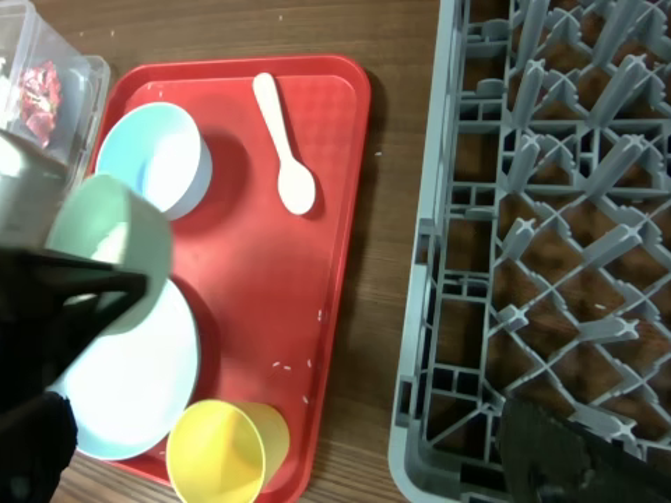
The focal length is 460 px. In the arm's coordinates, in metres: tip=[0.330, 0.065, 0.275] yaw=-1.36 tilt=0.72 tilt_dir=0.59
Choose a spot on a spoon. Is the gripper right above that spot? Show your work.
Spoon: at (295, 176)
Spot straight below the gripper: (396, 374)
Error right in the image ~ -0.081 m
Error up in the image ~ 0.173 m
Image right, in the arm's axes = (cos(yaw), sin(yaw)) = (cos(-1.36), sin(-1.36)) = (0.209, -0.978)
Image up, in the arm's axes = (-sin(yaw), cos(yaw)) = (0.978, 0.209)
Move = error right * image right + error up * image up = -0.081 * (0.209, -0.978) + 0.173 * (0.978, 0.209) = (0.152, 0.115) m
New position = tip + move = (0.330, 0.065) + (0.152, 0.115) = (0.482, 0.180) m
Distance to move = sqrt(0.152**2 + 0.115**2) = 0.191 m
Lined up (within 0.02 m)? 0.191 >= 0.02, so no
